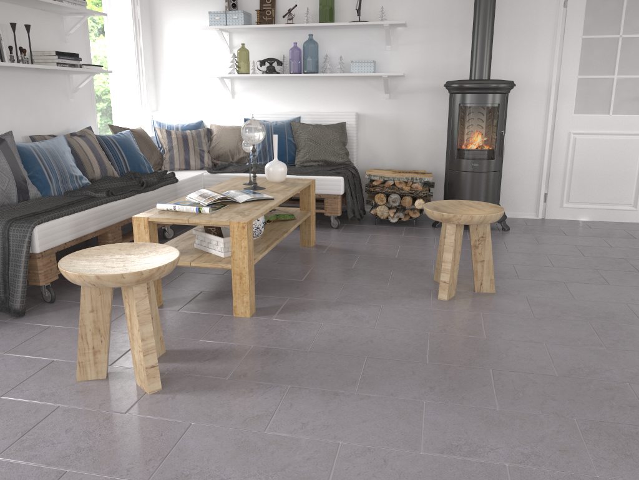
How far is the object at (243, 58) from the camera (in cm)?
502.7
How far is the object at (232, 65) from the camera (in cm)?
507.2
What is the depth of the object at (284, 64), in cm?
503.2
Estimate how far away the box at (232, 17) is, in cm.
503.2
